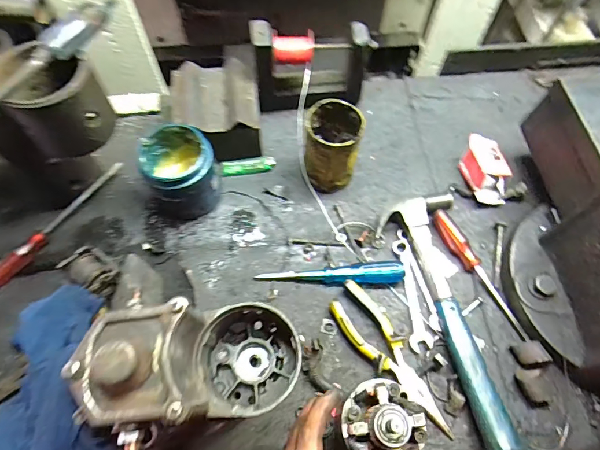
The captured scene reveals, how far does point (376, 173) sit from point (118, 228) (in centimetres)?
39.0

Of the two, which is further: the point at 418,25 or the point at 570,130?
the point at 418,25

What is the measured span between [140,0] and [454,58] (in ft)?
2.55

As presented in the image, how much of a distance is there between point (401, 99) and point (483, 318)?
38.0 cm

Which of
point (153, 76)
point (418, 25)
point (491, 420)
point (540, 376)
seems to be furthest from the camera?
point (418, 25)

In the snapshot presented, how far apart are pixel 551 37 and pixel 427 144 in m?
0.46

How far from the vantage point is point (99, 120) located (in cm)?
41.4

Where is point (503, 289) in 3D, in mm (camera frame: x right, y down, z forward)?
(268, 85, 508)

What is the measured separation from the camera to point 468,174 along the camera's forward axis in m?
0.58

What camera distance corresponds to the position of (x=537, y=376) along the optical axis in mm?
458

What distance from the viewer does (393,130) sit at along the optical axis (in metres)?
0.64

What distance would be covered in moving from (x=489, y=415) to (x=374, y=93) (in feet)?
1.67

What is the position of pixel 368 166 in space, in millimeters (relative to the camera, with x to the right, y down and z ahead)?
(108, -91, 610)

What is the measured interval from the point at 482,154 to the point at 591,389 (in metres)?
0.33

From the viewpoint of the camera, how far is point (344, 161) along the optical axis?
514 millimetres

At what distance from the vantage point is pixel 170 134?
52.5 centimetres

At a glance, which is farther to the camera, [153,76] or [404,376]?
[153,76]

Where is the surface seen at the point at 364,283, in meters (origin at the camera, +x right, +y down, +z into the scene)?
(0.087, 0.079, 0.520)

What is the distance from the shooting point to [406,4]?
3.409ft

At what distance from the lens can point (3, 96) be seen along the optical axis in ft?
1.16

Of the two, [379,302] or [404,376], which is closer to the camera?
[404,376]

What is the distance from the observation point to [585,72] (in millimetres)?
695

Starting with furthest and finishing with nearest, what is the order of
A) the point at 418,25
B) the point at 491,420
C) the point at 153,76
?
1. the point at 418,25
2. the point at 153,76
3. the point at 491,420
